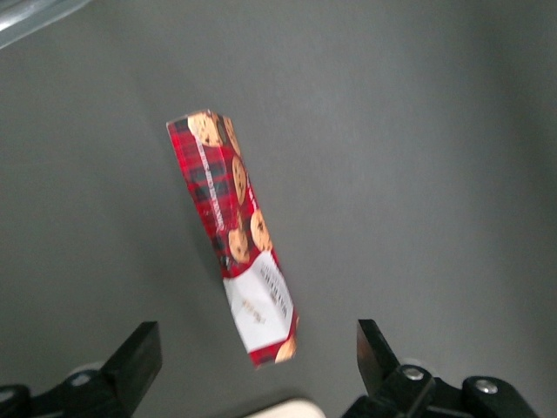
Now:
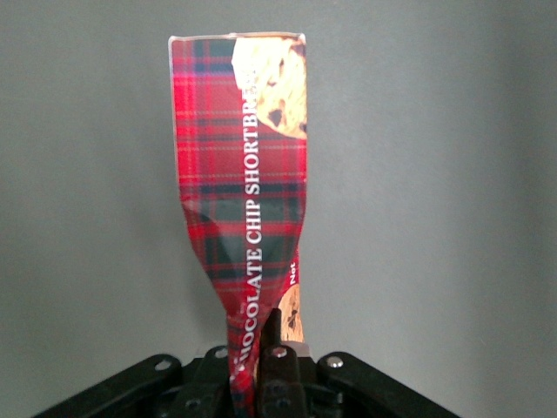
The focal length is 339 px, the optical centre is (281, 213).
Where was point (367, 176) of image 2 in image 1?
[373, 166]
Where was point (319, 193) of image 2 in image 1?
[334, 190]
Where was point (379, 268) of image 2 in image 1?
[404, 247]
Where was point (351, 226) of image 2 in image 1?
[369, 214]
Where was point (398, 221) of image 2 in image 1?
[411, 200]
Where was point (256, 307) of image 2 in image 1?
moved
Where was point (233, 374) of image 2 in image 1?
on the gripper
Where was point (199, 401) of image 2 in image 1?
on the gripper
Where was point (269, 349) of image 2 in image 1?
on the gripper
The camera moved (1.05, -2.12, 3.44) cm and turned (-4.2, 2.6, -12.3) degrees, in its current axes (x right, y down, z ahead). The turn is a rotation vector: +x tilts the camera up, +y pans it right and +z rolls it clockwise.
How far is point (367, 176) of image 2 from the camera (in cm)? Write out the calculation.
In image 1: (373, 166)
Lens distortion: small
With the camera's turn undone = (373, 166) rotated by (4.2, -2.6, 12.3) degrees = (368, 160)
Parallax in y = 160 − 176 = -16 px
Pixels from centre = 160 − 213 = -53 px
Depth = (focal length × move down − pixels from centre × move ahead) ÷ parallax = (339 × (-2.12) − (-53) × 3.44) ÷ (-16) = (-718.68 − (-182.32)) ÷ (-16) = -536.36 ÷ (-16) = 33.5 cm
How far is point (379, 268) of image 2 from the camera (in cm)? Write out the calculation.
In image 1: (404, 247)
Lens distortion: small
With the camera's turn undone = (404, 247) rotated by (4.2, -2.6, 12.3) degrees = (379, 245)
Parallax in y = 245 − 268 = -23 px
Pixels from centre = 245 − 213 = 32 px
Depth = (focal length × move down − pixels from centre × move ahead) ÷ parallax = (339 × (-2.12) − 32 × 3.44) ÷ (-23) = (-718.68 − 110.08) ÷ (-23) = -828.76 ÷ (-23) = 36.0 cm
